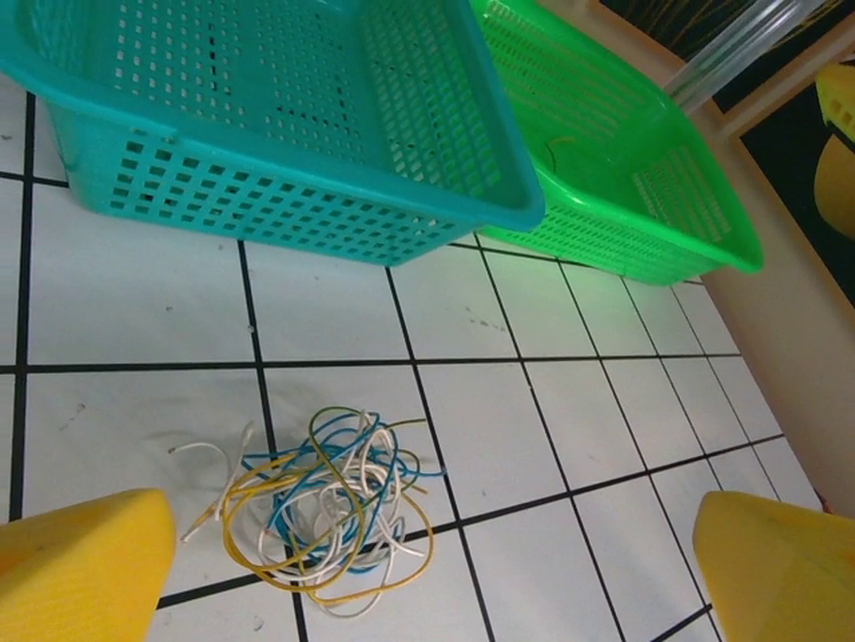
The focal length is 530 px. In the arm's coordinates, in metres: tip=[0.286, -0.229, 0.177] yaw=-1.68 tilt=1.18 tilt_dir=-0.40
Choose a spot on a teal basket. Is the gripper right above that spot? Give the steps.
Teal basket: at (339, 127)
Where the gripper would land: (187, 618)
Error right in the image ≈ 0.025 m
Error up in the image ≈ 0.326 m
Image right, in the arm's axes = (cos(yaw), sin(yaw)) = (cos(-1.68), sin(-1.68)) = (-0.109, -0.994)
Image up, in the arm's axes = (-sin(yaw), cos(yaw)) = (0.994, -0.109)
Move = error right · image right + error up · image up = 0.025 · (-0.109, -0.994) + 0.326 · (0.994, -0.109) = (0.321, -0.060) m
Target = tip + move = (0.286, -0.229) + (0.321, -0.060) = (0.607, -0.289) m
Distance to move = √(0.321² + (-0.060)²) = 0.327 m
Lined up (within 0.02 m)? 0.327 ≥ 0.02, so no
